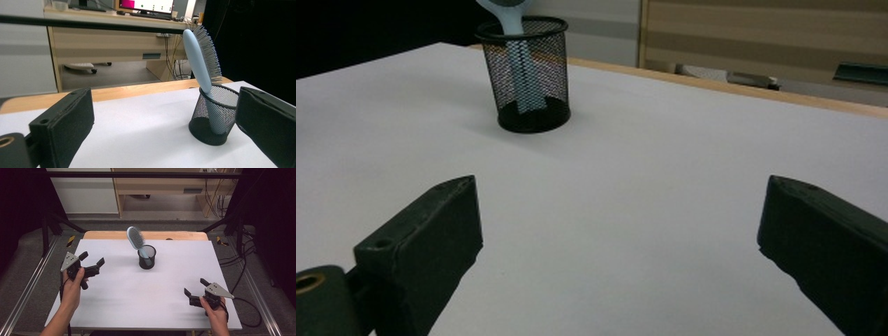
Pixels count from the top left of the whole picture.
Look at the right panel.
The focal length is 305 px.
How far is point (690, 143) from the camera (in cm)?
29.6
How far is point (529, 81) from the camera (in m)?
0.29
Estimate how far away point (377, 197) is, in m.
0.24
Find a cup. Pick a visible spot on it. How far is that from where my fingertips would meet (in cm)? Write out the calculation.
Where the fingertips would meet: at (615, 185), depth ≈ 11.2 cm
Cup: at (529, 74), depth ≈ 28.6 cm
Forward = object depth - fingertip depth = 28.6 - 11.2 = 17.4 cm
Right of the fingertips ≈ -6.7 cm
Down from the fingertips ≈ -9.4 cm
Distance = √(forward² + right² + down²) = √(17.4² + (-6.7)² + (-9.4)²) = 20.9 cm
